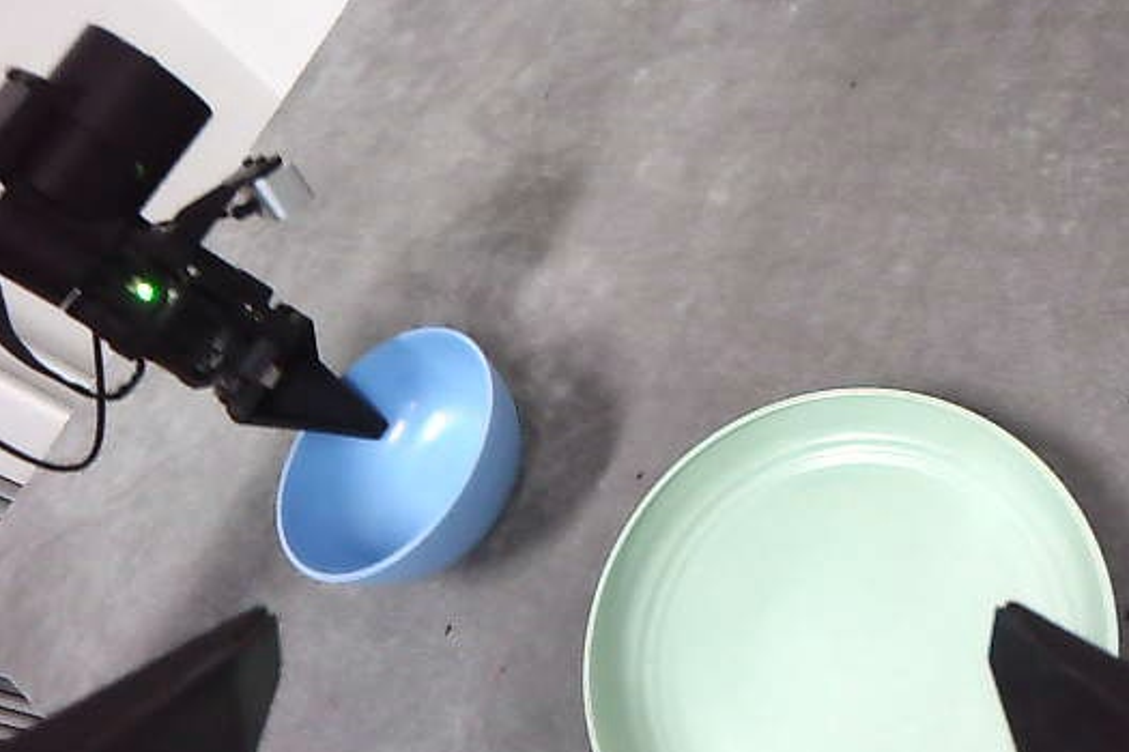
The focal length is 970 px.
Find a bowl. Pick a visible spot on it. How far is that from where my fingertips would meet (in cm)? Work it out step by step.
Where the fingertips would meet: at (642, 635), depth ≈ 12.3 cm
Bowl: at (403, 460), depth ≈ 51.9 cm
Forward = object depth - fingertip depth = 51.9 - 12.3 = 39.6 cm
Right of the fingertips ≈ -12.5 cm
Down from the fingertips ≈ 0.1 cm
Straight-line distance = √(forward² + right² + down²) = √(39.6² + (-12.5)² + 0.1²) = 41.5 cm
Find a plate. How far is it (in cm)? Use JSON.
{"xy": [856, 645], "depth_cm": 36.4}
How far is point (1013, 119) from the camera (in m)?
0.453
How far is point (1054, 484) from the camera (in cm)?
33.4
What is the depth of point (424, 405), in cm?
51.8
